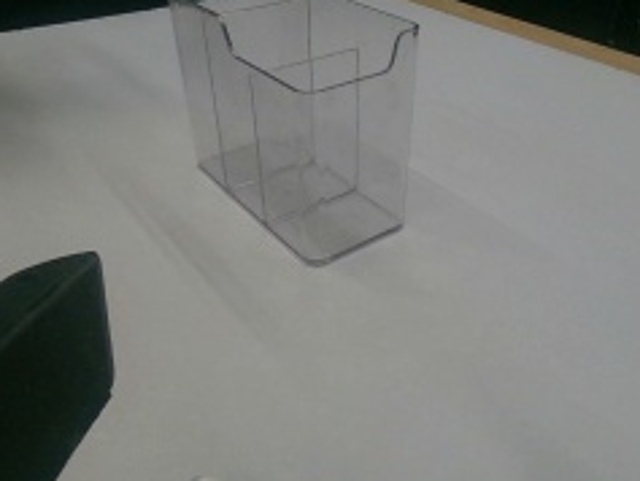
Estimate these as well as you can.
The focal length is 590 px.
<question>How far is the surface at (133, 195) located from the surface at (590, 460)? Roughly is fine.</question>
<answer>26 cm</answer>
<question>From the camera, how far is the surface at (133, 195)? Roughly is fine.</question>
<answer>33 cm</answer>
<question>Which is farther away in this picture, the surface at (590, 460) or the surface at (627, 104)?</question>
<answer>The surface at (627, 104)</answer>
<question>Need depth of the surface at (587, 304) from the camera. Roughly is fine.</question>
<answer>25 cm</answer>
